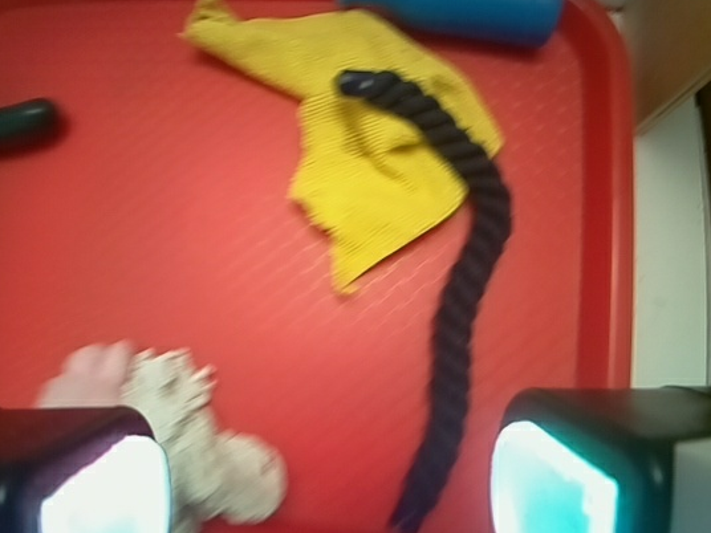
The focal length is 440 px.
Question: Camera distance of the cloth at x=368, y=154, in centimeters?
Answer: 22.9 cm

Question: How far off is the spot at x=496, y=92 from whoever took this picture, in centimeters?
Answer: 24.1 cm

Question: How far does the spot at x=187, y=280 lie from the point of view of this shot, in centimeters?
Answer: 22.2 cm

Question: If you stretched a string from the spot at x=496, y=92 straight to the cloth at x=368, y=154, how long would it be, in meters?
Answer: 0.079 m

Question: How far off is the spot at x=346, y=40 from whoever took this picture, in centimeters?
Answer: 23.6 cm

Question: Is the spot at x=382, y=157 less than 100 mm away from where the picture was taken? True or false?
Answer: false

